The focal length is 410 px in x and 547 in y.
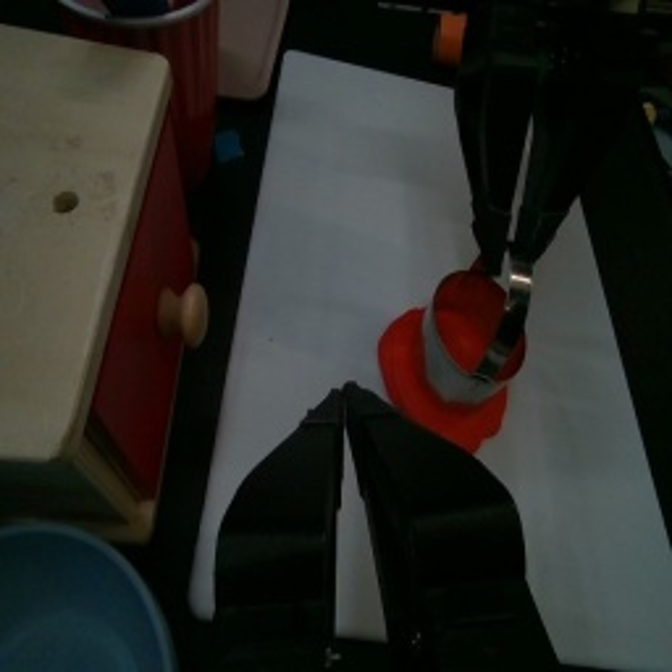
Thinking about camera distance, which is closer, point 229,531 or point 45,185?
point 229,531

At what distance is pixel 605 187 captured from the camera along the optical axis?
365 millimetres

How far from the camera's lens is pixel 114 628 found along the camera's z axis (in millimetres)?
177

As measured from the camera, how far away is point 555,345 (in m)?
0.291

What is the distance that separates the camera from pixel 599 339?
0.298 m

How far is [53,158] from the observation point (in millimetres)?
153

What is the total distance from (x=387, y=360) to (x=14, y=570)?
0.192 metres

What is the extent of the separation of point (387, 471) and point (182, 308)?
0.440ft

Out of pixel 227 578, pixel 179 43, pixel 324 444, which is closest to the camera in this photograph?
pixel 227 578

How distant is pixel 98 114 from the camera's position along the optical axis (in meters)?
0.165

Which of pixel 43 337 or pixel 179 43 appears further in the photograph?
pixel 179 43

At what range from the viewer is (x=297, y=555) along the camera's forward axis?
0.070 meters

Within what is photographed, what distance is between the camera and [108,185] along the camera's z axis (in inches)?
5.99

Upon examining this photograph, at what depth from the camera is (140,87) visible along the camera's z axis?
174 mm

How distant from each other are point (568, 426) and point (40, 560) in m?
0.291

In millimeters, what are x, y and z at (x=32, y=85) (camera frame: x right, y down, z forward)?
(-124, -77, 166)

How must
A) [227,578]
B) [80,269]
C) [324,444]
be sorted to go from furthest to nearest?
[80,269] → [324,444] → [227,578]

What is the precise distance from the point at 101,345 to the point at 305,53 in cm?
31.7

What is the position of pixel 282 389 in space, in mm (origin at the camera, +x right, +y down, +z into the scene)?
(-33, 24, 246)

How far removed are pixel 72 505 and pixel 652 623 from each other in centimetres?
29.8

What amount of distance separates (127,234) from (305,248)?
0.152 metres

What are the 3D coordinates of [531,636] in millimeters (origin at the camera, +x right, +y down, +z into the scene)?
(31, 36, 65)

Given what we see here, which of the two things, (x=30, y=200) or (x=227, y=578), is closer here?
(x=227, y=578)
